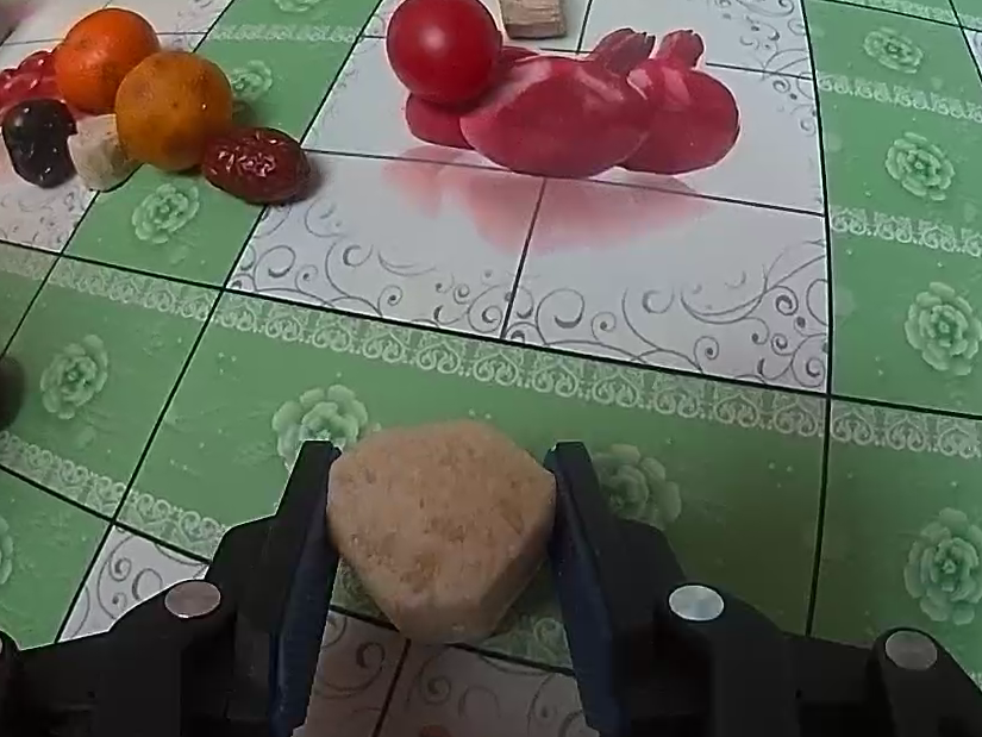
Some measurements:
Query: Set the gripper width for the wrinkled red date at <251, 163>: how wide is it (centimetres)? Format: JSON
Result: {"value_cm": 1.9}
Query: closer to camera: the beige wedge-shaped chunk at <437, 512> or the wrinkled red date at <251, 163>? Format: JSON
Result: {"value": "beige wedge-shaped chunk"}
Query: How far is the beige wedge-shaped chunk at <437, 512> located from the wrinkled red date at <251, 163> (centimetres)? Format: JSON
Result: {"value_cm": 10.6}
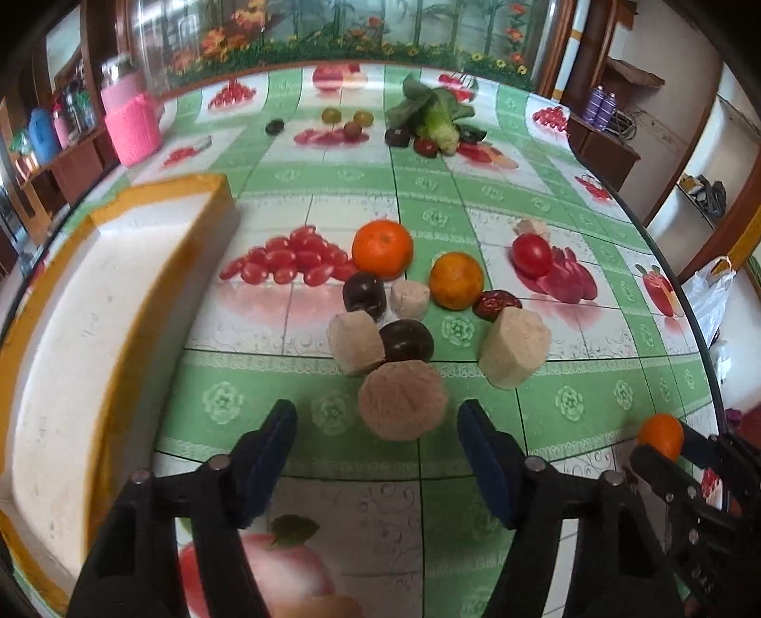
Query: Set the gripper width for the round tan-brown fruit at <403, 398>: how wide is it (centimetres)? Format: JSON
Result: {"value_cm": 3.4}
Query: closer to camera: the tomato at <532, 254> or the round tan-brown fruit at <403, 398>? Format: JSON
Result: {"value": "round tan-brown fruit"}
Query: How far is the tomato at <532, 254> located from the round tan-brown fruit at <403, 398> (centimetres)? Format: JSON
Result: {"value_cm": 13.6}
